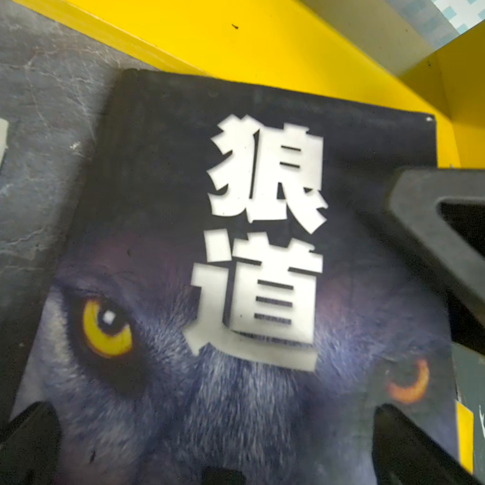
> Is the book seen at column 242, row 316 on the gripper's right or left side?
Right
> What's the distance to the book seen at column 242, row 316 from the camera position? Measure in mm. A rough figure will do. Spell it out.
One hundred twelve millimetres
> Where does the book seen at column 242, row 316 lie vertically with respect to the gripper's line of approach, according to the wrist camera? Measure in mm. A rough figure will do. Spell it out.
Up by fifteen millimetres
